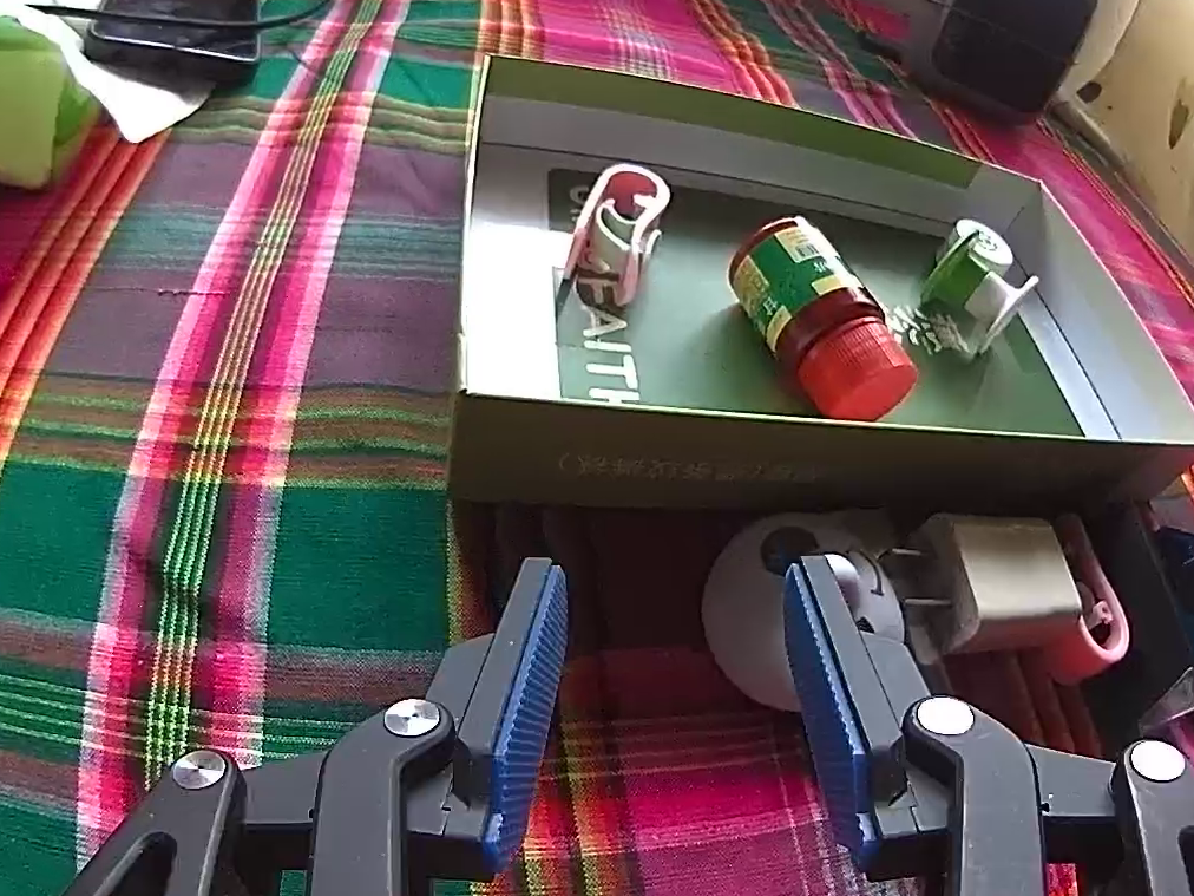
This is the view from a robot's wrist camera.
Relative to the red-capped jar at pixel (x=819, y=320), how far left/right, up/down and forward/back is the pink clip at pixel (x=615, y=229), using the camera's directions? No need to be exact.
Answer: 6 cm to the left, then 3 cm up, then 2 cm forward.
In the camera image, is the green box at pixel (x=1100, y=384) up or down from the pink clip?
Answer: Down.
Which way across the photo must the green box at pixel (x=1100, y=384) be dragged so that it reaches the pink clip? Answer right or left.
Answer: Left.
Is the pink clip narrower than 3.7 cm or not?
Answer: Yes.
